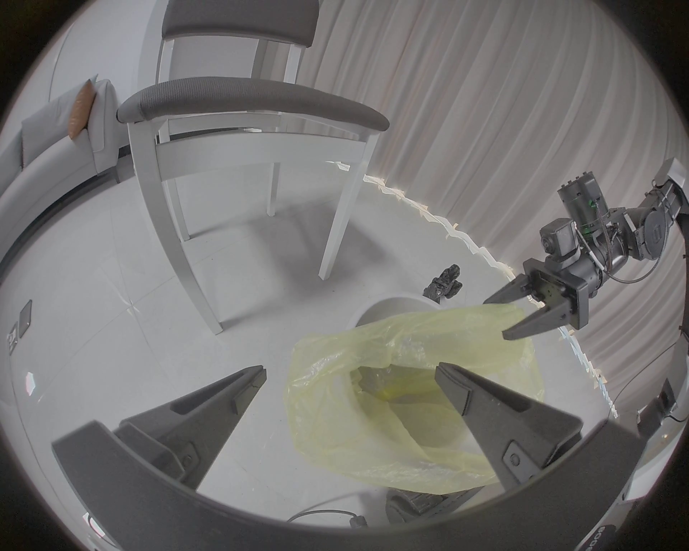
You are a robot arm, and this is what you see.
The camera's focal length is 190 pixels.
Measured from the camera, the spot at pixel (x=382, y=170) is 50 inches away.
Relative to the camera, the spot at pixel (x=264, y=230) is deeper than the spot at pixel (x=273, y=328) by 8 inches.
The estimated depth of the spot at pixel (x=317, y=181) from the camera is 41 inches.
